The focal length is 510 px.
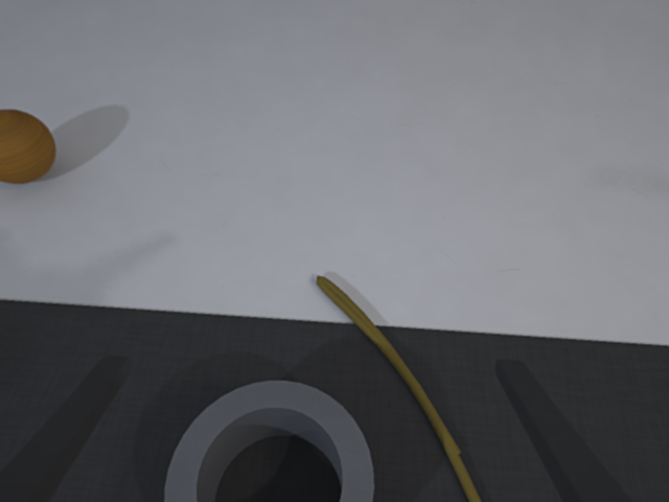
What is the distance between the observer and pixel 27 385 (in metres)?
0.348

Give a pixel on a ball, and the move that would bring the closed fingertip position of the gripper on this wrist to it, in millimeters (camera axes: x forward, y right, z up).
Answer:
(24, 147), offset (305, -258, 116)

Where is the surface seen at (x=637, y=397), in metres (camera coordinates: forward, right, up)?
(0.340, 0.203, -0.098)

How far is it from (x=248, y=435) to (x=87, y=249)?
0.222 metres

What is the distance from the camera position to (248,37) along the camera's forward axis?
24.79 inches

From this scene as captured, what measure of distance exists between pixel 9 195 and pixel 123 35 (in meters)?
0.279

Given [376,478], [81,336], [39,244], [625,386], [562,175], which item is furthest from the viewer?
[562,175]

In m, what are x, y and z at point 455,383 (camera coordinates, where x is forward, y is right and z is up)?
(0.347, 0.083, -0.090)

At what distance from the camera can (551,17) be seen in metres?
0.656

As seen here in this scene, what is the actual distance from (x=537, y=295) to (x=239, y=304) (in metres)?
0.230

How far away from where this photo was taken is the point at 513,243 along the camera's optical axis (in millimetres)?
426

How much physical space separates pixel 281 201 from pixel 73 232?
0.589 feet

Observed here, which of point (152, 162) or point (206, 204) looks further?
point (152, 162)

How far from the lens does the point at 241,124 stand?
524mm

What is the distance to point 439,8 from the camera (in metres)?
0.671

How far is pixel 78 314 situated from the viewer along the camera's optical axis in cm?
38.3

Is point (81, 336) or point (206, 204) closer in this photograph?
point (81, 336)

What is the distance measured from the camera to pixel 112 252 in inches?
16.60
